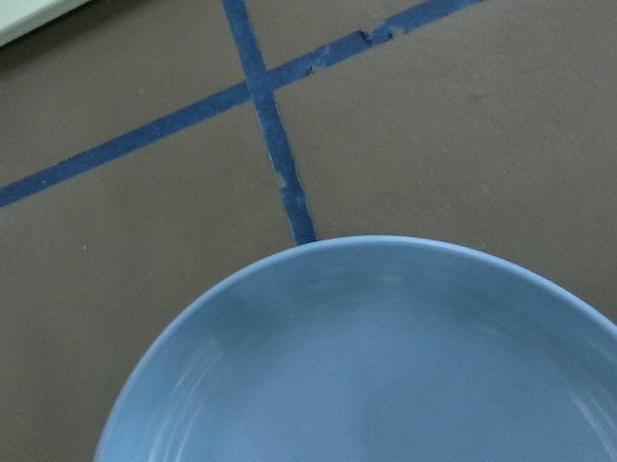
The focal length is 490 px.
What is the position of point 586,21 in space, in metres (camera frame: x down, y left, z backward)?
(-0.076, -0.102, -0.178)

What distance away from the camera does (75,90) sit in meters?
0.236

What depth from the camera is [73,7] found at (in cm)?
23.8

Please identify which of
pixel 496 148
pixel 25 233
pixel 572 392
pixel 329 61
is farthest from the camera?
pixel 25 233

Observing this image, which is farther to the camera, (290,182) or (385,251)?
(290,182)

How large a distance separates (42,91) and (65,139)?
31 mm

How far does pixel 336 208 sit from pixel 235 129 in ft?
0.188

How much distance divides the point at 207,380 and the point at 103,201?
97 mm

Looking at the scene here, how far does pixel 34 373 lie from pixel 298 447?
12.5 centimetres

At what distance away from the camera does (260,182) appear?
201 mm

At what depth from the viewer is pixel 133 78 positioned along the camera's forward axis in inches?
8.96

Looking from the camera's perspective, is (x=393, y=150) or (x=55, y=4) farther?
(x=55, y=4)

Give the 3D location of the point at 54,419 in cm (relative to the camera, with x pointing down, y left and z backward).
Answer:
(8.0, 10.8, -20.8)

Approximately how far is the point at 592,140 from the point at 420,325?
0.289 feet

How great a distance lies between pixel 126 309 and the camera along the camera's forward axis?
0.208 metres

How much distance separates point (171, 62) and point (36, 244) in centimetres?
10.4

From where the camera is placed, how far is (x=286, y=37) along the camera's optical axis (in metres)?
0.210

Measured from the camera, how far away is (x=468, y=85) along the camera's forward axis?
0.185 metres

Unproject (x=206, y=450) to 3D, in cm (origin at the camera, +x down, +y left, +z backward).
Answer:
(8.2, 3.8, -18.1)

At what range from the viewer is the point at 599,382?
0.145 m

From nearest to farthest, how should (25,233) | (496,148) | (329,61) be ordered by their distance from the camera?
(496,148) → (329,61) → (25,233)

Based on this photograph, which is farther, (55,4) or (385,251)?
(55,4)

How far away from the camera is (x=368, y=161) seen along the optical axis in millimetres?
191
